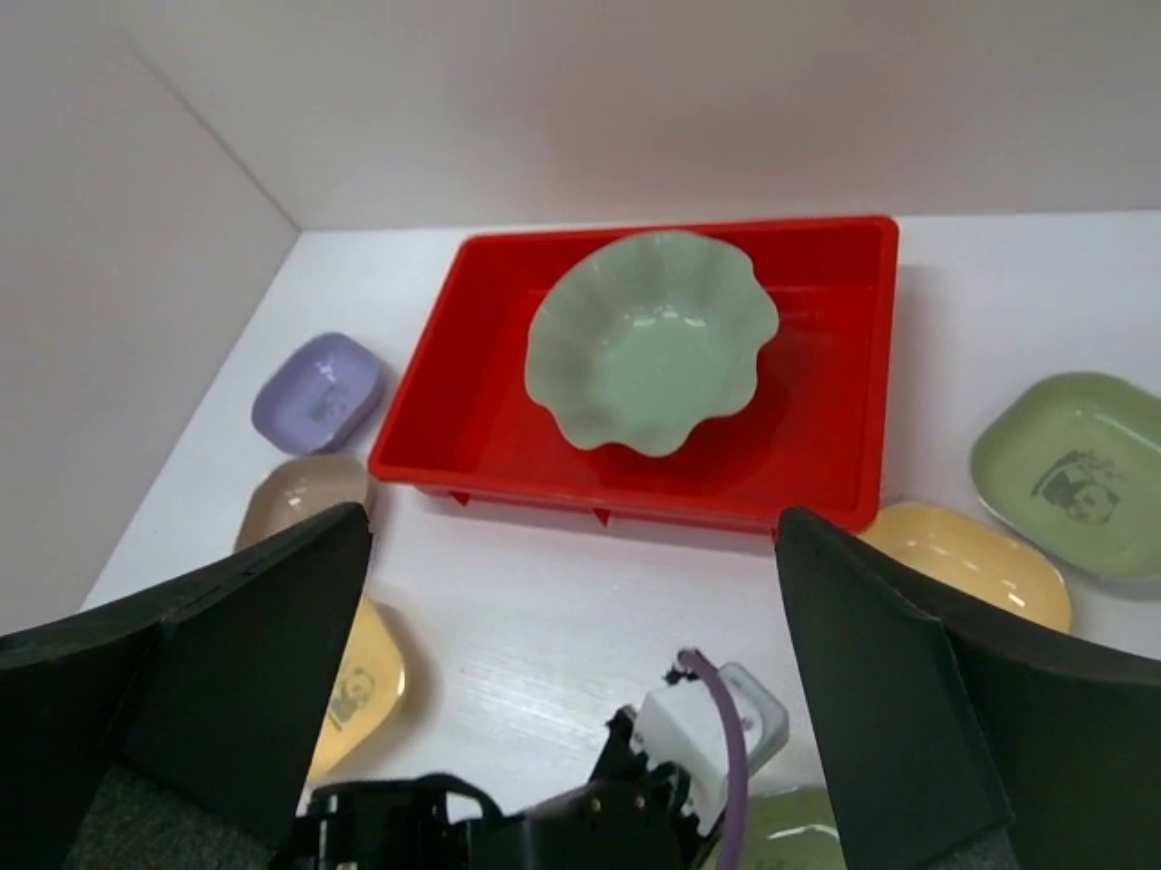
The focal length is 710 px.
| the dish at (646, 339) width | 9 inches |
| measured depth of the dish at (646, 339) | 27 inches |
